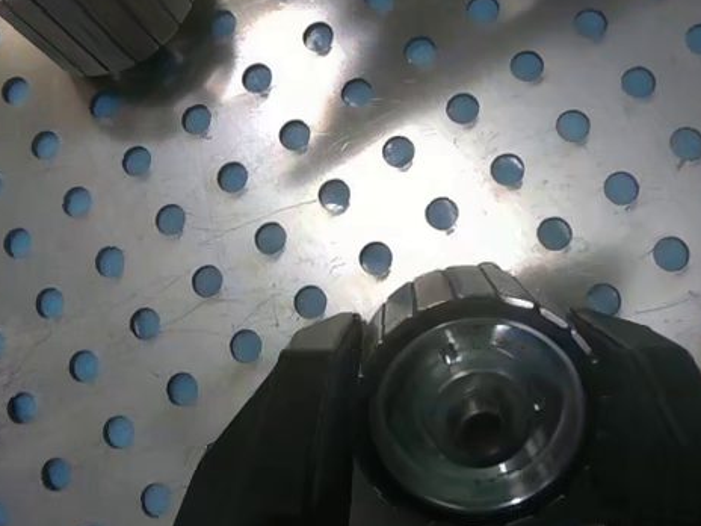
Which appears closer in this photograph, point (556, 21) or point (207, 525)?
point (207, 525)

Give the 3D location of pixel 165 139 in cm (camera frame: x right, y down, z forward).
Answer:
(-3.8, -2.5, 12.5)

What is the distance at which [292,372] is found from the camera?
8.8cm

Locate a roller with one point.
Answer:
(476, 395)

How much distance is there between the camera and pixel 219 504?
0.065 metres

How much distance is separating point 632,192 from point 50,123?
119 millimetres

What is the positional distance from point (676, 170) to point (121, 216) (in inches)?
4.24

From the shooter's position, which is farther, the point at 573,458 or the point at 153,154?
the point at 153,154

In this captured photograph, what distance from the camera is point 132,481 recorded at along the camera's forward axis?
113 millimetres

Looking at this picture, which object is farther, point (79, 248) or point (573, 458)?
point (79, 248)

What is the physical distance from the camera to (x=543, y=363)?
86mm

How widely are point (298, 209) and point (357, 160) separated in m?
0.015

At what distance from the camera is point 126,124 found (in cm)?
12.7

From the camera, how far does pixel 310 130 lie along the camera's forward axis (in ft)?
0.394

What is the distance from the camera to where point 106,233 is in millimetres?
123

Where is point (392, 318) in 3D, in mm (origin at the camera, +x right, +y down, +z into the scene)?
(7, 9, 96)

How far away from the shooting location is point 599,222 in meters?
0.105

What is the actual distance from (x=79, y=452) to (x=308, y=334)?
52 millimetres
